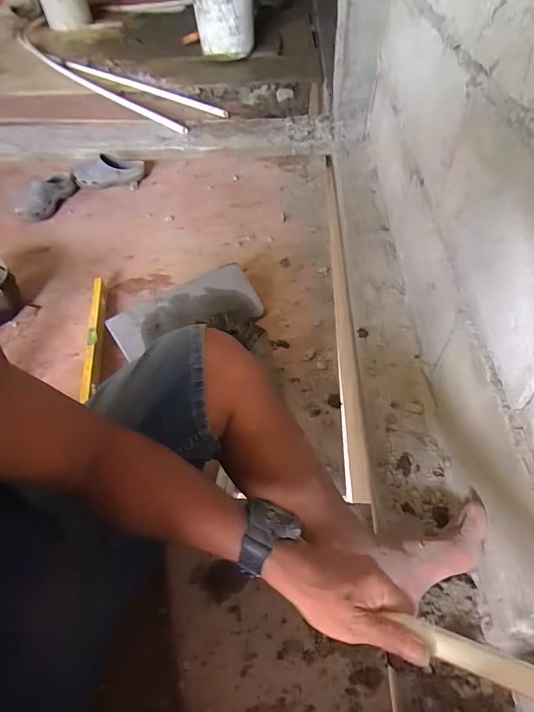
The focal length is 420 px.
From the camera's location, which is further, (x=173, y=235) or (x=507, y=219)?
(x=173, y=235)

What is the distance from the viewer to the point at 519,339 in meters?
0.465

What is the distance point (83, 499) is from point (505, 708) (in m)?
0.541

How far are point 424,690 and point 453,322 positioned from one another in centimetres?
49.6

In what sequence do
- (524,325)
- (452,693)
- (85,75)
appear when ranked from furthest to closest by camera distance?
(85,75)
(452,693)
(524,325)

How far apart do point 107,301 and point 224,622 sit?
30.58 inches

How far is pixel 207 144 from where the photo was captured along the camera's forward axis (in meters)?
1.589

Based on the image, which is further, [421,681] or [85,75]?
[85,75]

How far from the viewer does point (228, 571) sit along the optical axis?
0.620 metres

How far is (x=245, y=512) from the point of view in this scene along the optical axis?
1.263ft

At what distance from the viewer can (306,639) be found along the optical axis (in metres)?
0.563

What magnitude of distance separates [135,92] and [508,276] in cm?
225.8

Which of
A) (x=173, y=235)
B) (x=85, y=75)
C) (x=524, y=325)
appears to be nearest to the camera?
(x=524, y=325)

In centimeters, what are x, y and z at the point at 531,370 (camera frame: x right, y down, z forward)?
(28.0, 1.6, 44.0)

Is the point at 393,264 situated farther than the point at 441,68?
Yes

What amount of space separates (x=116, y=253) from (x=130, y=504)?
96.9 cm

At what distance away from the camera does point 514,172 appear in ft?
1.621

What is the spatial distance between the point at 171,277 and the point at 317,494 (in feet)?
2.564

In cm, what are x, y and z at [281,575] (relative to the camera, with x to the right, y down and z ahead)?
(1.2, 18.9, 35.9)

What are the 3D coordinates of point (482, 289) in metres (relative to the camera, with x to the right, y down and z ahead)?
(0.284, -0.087, 0.549)

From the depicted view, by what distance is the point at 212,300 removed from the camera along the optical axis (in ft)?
3.170

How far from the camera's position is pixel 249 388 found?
19.66 inches

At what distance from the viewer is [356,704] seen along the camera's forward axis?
0.524 meters
